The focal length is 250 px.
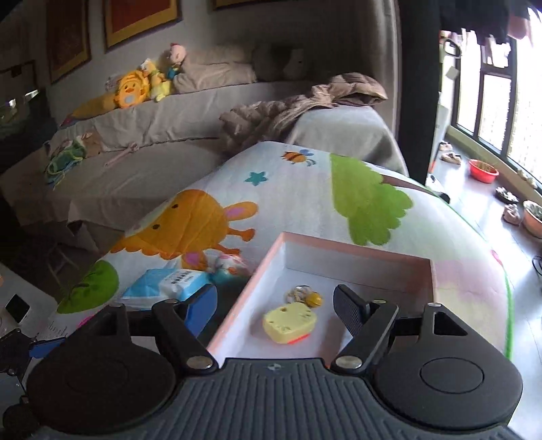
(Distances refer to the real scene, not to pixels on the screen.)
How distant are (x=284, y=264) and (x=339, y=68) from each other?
46.70 inches

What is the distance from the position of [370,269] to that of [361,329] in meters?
0.251

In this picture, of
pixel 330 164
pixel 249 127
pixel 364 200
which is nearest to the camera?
pixel 364 200

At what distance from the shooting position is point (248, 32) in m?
1.101

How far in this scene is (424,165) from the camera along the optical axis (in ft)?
3.583

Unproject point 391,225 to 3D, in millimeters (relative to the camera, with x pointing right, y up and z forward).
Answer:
(193, 4, 386)

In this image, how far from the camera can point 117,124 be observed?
4.431 feet

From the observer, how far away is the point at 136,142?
4.546 feet

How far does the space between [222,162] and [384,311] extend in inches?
36.27

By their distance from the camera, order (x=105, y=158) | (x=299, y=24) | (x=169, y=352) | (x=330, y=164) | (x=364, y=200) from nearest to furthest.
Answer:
(x=169, y=352)
(x=364, y=200)
(x=330, y=164)
(x=299, y=24)
(x=105, y=158)

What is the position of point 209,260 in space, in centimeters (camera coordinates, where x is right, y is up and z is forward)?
(-10.3, -5.2, 39.4)

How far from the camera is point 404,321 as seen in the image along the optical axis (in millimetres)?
79

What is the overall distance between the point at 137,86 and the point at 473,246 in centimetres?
184.3

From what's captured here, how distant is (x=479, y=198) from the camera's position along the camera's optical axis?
153.8 centimetres

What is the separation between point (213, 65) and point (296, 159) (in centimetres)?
102.5

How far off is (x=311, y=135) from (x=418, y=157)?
2.526ft

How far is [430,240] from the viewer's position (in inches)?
13.82

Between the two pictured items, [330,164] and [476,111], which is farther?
[476,111]

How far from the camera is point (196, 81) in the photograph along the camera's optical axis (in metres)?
1.145

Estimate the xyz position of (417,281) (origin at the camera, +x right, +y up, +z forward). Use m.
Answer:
(0.183, -0.068, 0.281)

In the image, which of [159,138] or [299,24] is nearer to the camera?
[299,24]

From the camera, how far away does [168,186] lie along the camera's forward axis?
84.0 cm

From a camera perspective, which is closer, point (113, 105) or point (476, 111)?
point (113, 105)
